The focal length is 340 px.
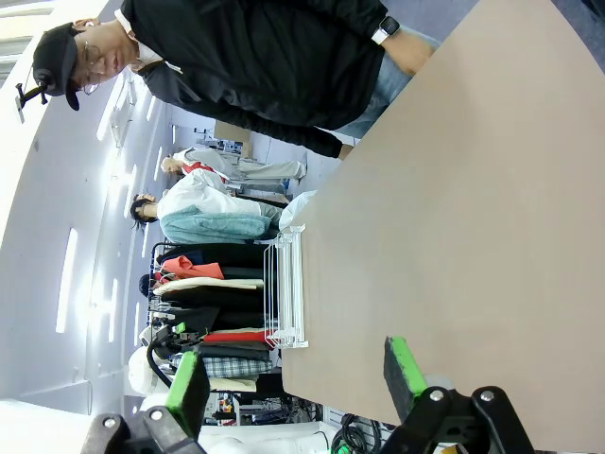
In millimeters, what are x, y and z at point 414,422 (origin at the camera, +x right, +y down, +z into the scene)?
(33, 52, 83)

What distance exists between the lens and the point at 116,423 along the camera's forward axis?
8.2cm

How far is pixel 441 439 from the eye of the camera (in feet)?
0.285

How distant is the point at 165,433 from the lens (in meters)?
0.083

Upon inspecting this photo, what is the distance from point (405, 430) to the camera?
0.081 m

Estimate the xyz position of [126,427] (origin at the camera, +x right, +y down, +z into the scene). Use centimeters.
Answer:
(-5.2, 5.8, 8.5)

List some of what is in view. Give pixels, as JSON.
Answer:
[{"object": "dispenser", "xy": [285, 288]}]

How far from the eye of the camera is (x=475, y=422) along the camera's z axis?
0.082 metres

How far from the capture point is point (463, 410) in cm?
8.6

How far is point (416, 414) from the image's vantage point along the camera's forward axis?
0.086m

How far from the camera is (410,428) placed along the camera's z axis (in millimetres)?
81
